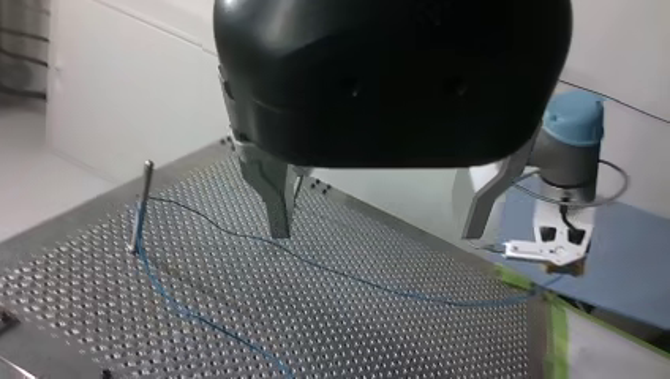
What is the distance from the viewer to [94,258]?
688 millimetres

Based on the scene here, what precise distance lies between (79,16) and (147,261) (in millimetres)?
1405

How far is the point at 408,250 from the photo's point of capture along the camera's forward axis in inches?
39.34

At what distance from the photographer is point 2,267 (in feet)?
2.04

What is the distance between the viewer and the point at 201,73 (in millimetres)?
1635

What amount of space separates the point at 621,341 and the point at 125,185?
1013mm

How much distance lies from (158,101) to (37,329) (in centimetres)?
132.4

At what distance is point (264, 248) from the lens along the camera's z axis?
84.0cm

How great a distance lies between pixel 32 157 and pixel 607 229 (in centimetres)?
208.7

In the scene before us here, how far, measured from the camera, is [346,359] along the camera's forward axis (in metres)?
0.69

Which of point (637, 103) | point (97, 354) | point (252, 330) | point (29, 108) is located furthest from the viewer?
point (29, 108)

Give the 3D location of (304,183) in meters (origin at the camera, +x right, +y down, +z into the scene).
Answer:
(-0.083, -0.047, 1.089)

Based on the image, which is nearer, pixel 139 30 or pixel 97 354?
pixel 97 354

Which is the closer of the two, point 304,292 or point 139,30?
point 304,292

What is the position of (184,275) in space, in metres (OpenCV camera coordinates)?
(-0.234, 0.106, 0.720)

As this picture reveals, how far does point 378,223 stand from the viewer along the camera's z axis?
1051 mm

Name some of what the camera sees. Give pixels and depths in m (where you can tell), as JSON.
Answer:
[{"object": "thin blue cable", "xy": [196, 315]}, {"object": "perforated metal table", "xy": [372, 332], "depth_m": 0.753}, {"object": "slim metal post", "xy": [141, 207], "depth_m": 0.687}]

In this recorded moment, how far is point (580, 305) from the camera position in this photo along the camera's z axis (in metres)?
1.11
